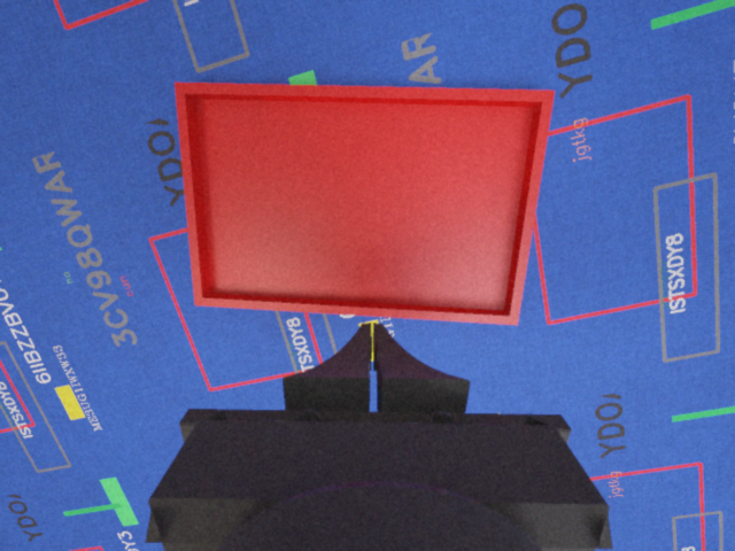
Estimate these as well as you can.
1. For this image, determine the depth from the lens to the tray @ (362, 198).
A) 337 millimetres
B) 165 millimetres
B) 165 millimetres
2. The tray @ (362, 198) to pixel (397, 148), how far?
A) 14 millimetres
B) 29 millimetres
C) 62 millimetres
B) 29 millimetres
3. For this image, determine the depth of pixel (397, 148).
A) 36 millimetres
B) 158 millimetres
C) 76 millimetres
B) 158 millimetres
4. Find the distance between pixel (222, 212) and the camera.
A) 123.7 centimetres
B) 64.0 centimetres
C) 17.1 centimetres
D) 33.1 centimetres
C) 17.1 centimetres
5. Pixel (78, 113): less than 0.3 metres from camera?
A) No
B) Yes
B) Yes
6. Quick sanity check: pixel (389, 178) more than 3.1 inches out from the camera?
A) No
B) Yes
B) Yes
